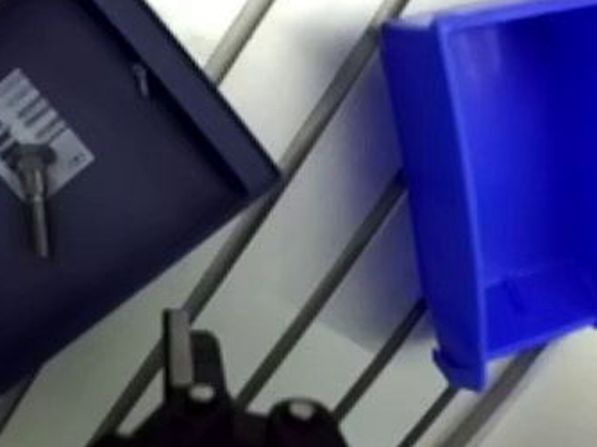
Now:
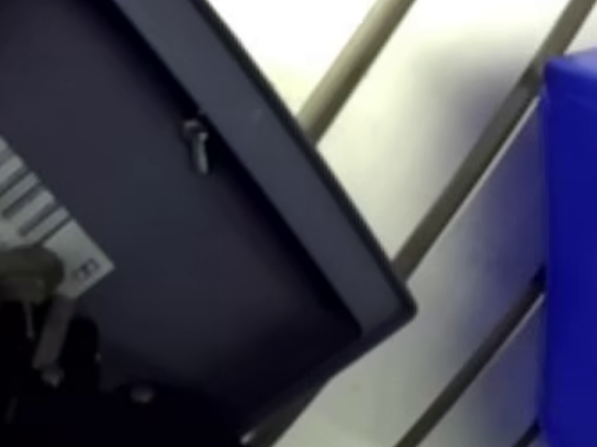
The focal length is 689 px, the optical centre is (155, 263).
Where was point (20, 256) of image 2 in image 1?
[32, 147]
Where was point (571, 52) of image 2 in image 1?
[403, 15]
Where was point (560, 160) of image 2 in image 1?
[395, 86]
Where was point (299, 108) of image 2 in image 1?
[207, 59]
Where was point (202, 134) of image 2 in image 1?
[143, 72]
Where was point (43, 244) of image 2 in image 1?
[50, 143]
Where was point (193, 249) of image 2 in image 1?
[143, 146]
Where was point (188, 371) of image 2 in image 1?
[144, 231]
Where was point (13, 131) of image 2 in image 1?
[33, 74]
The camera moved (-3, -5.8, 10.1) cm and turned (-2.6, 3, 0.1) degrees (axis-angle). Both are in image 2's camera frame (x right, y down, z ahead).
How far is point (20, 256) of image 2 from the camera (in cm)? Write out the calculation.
Same point in image 1: (32, 147)
Lens distortion: small
Corrected for the turn = (32, 147) rotated by (2.6, -3, -0.1) degrees = (-7, 113)
Shift in y = 113 - 256 = -143 px
Pixels from centre = 113 - 263 = -150 px
Depth = (focal length · move down - pixels from centre · move ahead) / shift = (689 · (-5.8) - (-150) · 10.1) / (-143) = (-3996.2 - (-1515)) / (-143) = -2481.2 / (-143) = 17.4 cm
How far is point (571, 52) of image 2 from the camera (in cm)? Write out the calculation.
Same point in image 1: (403, 15)
Lens distortion: too large to triangulate
Estimated depth ≈ 16.7 cm
